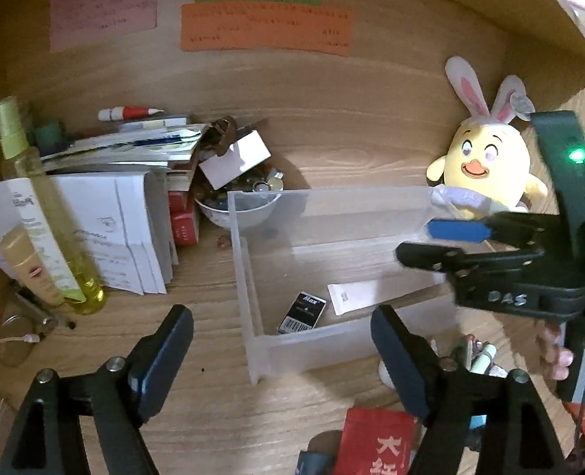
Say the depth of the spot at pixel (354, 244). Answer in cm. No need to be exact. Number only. 33
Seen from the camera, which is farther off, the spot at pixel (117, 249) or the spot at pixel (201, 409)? spot at pixel (117, 249)
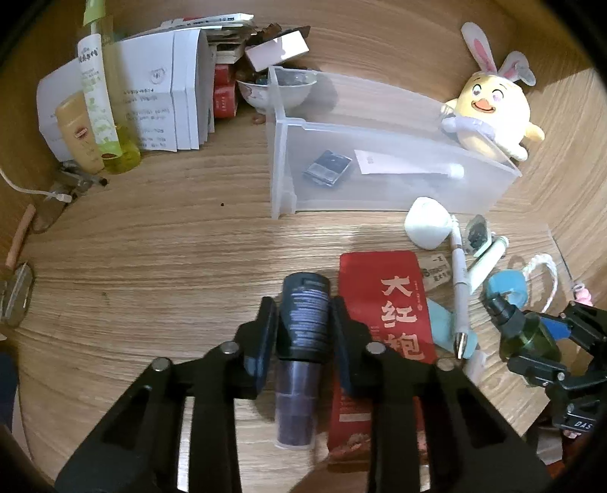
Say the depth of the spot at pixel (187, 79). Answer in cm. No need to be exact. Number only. 15
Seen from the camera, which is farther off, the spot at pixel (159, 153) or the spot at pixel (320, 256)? spot at pixel (159, 153)
